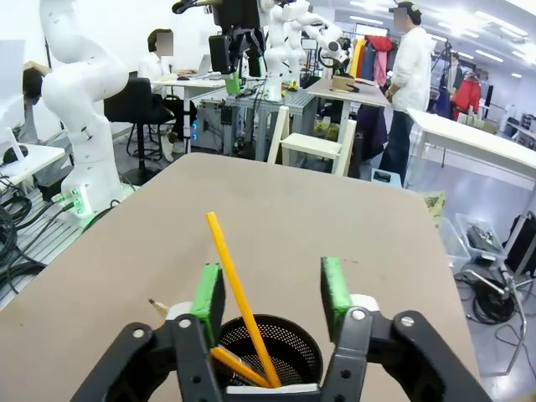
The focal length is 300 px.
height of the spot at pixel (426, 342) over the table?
19.9 centimeters
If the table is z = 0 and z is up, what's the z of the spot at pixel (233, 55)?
26.1 centimeters
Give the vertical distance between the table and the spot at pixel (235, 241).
0.0 centimeters
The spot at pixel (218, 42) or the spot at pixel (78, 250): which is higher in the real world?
the spot at pixel (218, 42)
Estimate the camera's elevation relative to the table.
27.4 centimeters
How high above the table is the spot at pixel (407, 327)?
19.7 centimeters
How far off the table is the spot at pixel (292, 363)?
5.6 centimeters
